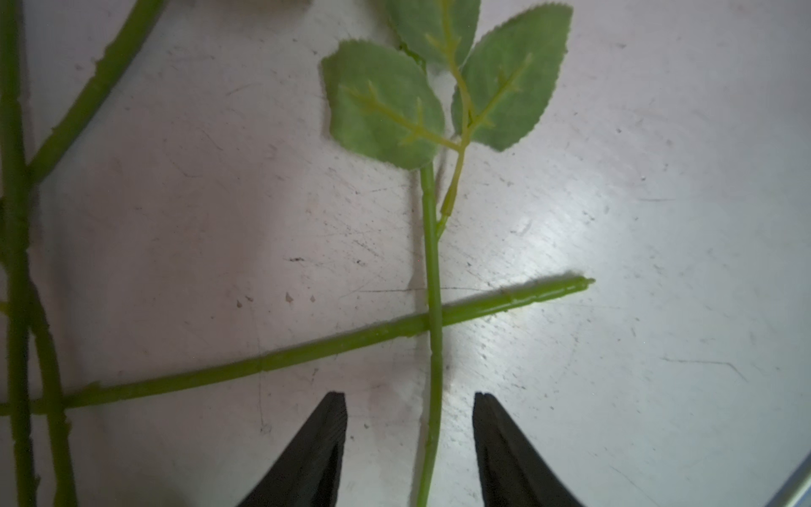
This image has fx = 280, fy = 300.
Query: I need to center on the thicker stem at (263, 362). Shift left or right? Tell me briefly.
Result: That's left.
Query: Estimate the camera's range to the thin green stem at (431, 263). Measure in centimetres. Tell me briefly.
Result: About 10.8 cm from the camera.
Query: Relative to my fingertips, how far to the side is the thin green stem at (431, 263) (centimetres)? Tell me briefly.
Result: Close to 0.9 cm right.
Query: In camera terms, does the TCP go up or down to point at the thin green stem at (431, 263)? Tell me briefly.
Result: Move the hand up.
